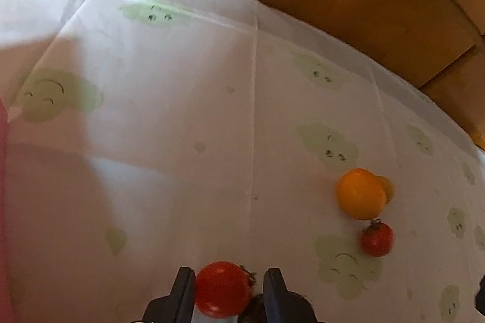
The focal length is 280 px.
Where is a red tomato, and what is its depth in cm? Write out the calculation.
Position in the image: (222, 283)
Edges: (223, 261), (223, 318)
Apparent size = 318 - 261 = 57 px
Physical size: about 2.7 cm
Distance from the camera = focal length * physical size / apparent size = 280 * 2.7 / 57 = 13.3 cm
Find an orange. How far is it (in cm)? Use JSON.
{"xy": [361, 195], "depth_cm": 18.0}
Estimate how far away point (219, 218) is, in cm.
15.6
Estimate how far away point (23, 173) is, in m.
0.119
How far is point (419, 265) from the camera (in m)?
0.218
